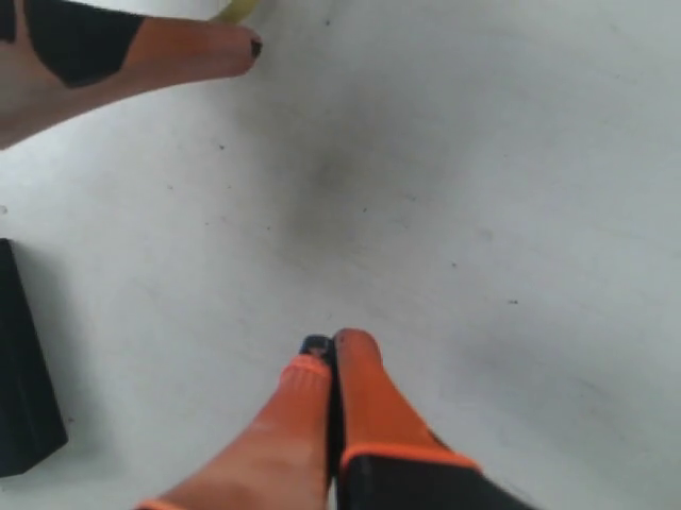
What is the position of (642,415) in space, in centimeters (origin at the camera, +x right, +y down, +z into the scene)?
(9.4, 5.7, 16.4)

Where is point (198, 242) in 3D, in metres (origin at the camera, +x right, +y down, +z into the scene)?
(-0.050, 0.003, 0.187)

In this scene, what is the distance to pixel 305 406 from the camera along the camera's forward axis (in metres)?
0.084

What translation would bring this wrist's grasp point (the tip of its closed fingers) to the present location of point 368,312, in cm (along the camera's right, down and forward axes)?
(1.1, -0.5, 5.7)

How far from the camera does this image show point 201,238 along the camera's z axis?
0.612ft

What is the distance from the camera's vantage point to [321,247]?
179 millimetres

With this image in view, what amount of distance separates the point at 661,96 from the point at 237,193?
5.33 inches

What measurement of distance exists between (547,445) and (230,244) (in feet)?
0.407

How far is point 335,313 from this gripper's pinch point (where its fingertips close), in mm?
60

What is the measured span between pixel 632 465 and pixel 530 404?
0.117 ft

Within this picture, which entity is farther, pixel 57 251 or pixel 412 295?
pixel 57 251

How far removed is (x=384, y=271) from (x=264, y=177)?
0.171 feet

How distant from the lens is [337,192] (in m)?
0.176

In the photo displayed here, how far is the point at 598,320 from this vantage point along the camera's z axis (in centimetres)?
16.3

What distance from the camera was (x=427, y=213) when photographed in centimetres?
17.1

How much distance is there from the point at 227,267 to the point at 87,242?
55 mm

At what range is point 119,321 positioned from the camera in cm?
19.6

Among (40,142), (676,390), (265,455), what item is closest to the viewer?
(265,455)

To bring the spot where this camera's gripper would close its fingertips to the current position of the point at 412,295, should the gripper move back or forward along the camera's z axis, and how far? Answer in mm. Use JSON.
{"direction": "forward", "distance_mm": 54}

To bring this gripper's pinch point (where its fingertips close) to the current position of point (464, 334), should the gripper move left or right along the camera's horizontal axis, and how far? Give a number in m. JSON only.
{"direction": "right", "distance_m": 0.041}

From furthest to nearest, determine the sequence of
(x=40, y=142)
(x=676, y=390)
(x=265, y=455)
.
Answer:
1. (x=40, y=142)
2. (x=676, y=390)
3. (x=265, y=455)

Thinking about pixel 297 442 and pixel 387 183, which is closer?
pixel 297 442

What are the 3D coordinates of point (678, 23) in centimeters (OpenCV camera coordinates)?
(9.8, -6.1, 15.3)

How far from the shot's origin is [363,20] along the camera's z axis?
0.170 metres

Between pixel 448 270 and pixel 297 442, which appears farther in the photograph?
pixel 448 270

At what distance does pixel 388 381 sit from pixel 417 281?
8.2cm

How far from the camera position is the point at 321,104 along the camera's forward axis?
0.573 ft
